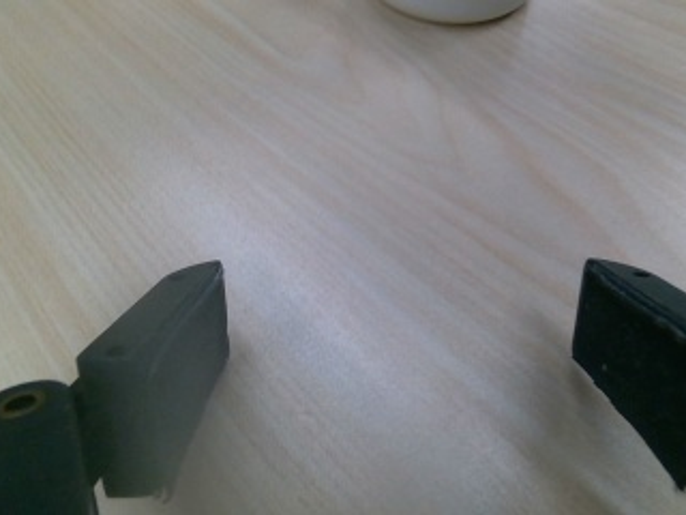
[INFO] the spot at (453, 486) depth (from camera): 9.3 centimetres.
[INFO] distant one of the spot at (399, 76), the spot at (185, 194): The spot at (399, 76).
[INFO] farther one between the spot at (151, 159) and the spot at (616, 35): The spot at (616, 35).
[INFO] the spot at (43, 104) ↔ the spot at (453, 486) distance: 16.0 centimetres.
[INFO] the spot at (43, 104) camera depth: 14.9 centimetres.
